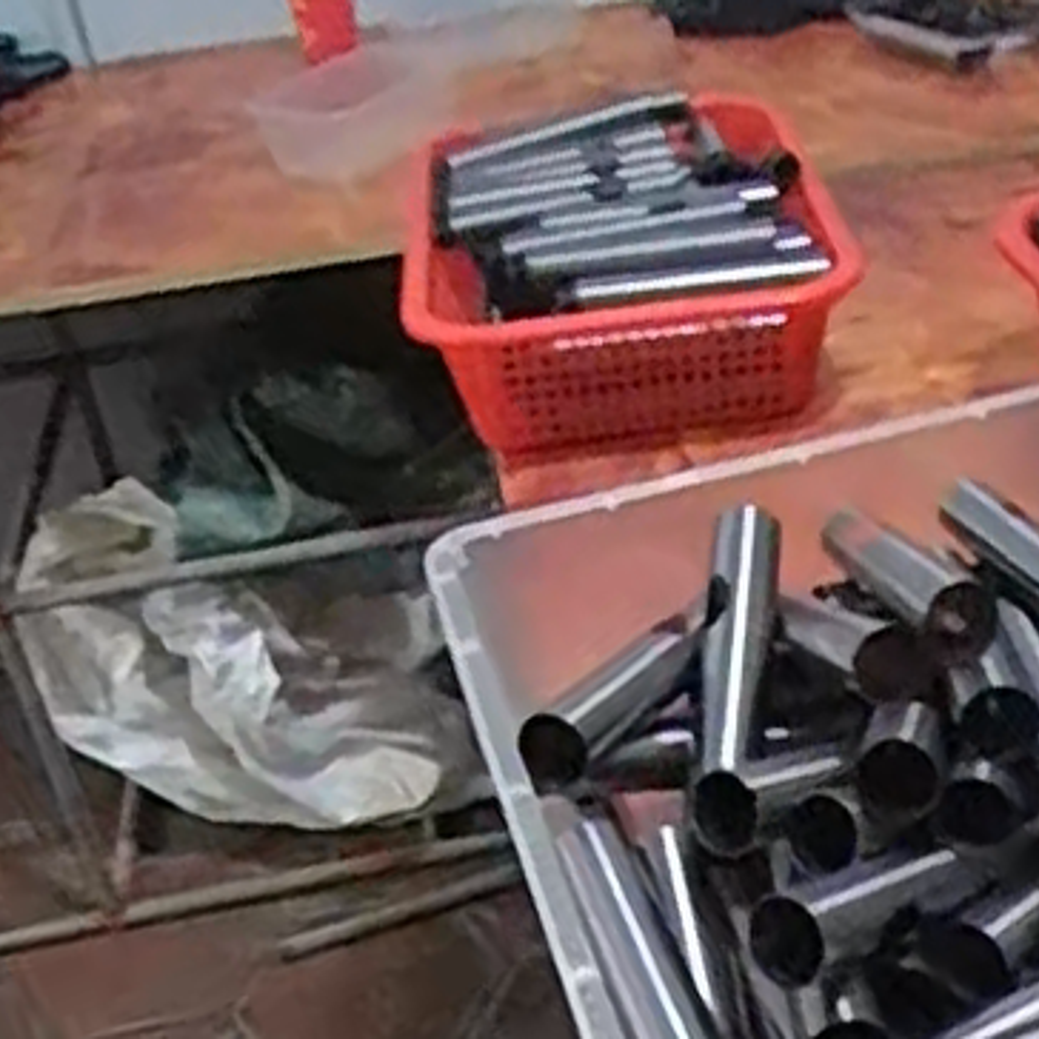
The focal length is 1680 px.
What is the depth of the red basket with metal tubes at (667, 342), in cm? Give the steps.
Edges: (399, 278), (861, 278)
Actual size ≈ 28.3 cm
Apparent size = 861 - 399 = 462 px
Depth = focal length · actual size / apparent size = 1680 · 28.3 / 462 = 102.9 cm
